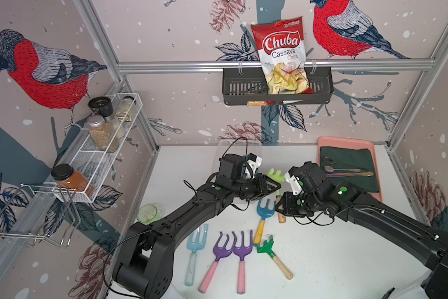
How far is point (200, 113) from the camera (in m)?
1.151
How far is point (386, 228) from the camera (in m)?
0.493
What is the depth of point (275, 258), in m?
0.868
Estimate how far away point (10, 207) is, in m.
0.579
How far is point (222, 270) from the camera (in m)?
0.856
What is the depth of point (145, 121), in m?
1.156
